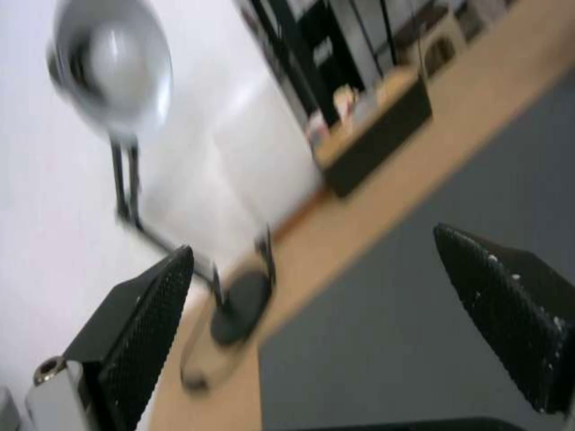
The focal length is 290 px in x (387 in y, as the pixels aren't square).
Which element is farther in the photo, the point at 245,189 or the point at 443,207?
the point at 245,189

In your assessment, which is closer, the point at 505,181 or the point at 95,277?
the point at 505,181

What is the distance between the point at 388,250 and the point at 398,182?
0.444ft

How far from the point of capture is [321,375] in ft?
1.358

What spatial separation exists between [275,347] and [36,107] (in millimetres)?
580

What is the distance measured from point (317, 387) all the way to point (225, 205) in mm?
413

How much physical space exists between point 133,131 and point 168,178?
332mm

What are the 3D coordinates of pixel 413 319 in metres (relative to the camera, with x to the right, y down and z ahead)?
(0.165, 0.100, 0.378)

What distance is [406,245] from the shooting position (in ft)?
1.499

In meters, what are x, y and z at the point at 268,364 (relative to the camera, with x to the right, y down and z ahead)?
(-0.030, 0.186, 0.488)

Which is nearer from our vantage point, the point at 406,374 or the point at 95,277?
the point at 406,374

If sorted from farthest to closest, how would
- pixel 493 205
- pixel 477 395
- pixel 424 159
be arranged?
pixel 424 159 > pixel 493 205 > pixel 477 395

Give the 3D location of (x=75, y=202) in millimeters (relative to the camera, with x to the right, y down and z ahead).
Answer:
(-468, -24, 644)

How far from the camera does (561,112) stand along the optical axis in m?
0.425

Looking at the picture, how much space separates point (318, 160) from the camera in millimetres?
634

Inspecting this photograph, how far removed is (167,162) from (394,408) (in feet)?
1.853

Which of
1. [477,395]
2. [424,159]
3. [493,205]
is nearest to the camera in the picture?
[477,395]

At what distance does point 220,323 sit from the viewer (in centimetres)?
61.0

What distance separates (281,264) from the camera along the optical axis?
2.098ft

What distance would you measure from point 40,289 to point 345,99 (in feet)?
3.276

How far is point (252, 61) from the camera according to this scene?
60.8 cm

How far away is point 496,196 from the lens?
40.8 cm

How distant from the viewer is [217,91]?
618mm
